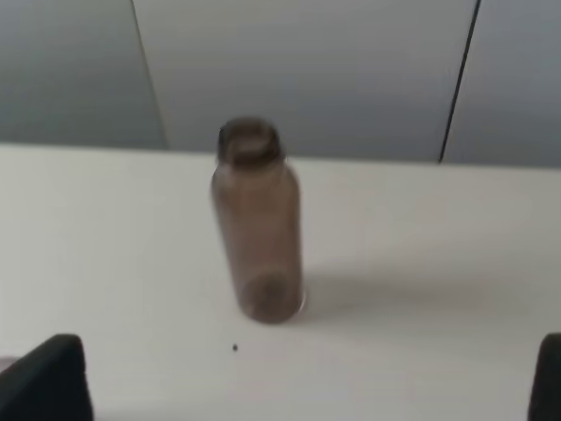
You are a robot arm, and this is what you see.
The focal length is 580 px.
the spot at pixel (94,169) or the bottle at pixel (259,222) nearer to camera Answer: the bottle at pixel (259,222)
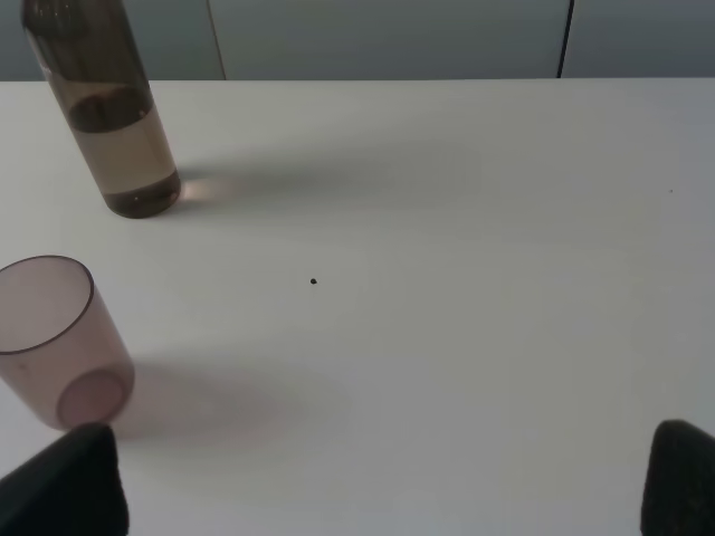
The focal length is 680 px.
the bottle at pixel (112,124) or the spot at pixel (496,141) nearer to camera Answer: the bottle at pixel (112,124)
